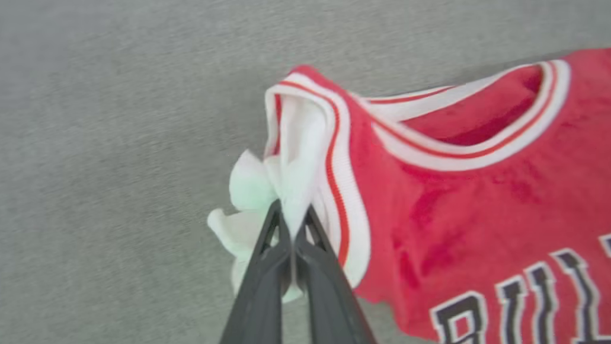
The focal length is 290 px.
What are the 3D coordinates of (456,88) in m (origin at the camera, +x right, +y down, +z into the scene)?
(0.096, -0.054, 0.187)

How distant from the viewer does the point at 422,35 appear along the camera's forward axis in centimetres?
20.3

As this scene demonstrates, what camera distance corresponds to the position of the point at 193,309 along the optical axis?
0.177m

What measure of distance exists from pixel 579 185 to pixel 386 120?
0.415 feet

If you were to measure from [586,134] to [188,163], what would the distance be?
0.833 feet

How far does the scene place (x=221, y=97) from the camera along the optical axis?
0.620ft

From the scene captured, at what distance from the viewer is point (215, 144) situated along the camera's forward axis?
18.6 centimetres

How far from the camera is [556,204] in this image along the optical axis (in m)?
0.178

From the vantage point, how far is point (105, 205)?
0.179 metres

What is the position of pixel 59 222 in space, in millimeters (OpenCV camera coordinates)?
(-157, 33, 176)

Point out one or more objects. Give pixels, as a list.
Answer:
- white cuff [298,159]

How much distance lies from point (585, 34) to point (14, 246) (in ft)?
1.413

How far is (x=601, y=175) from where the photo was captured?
0.587ft

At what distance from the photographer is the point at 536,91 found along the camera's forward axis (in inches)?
7.26

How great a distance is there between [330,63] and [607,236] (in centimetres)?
19.9
